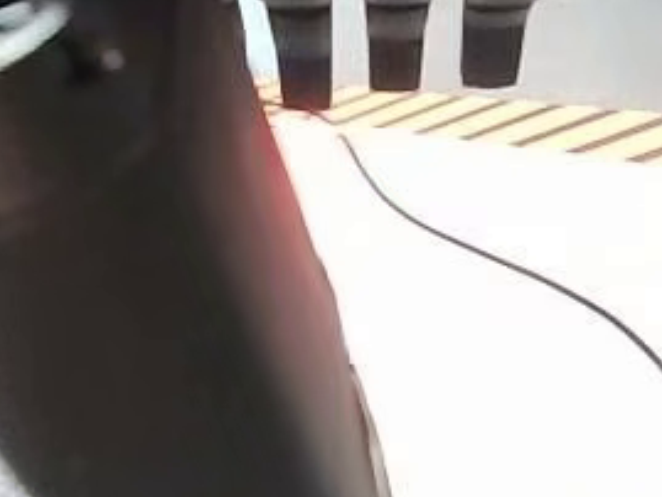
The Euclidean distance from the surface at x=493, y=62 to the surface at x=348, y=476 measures 99 millimeters.
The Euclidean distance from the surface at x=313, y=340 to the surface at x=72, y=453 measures 23 millimeters.
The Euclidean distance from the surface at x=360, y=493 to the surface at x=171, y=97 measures 51 millimeters.
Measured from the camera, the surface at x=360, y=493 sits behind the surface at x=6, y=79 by 40 millimeters.
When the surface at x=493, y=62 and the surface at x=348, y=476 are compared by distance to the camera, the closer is the surface at x=348, y=476.
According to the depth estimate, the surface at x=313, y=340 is 73 millimeters from the camera.
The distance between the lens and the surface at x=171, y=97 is 53 millimeters.
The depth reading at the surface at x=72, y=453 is 63 millimeters.
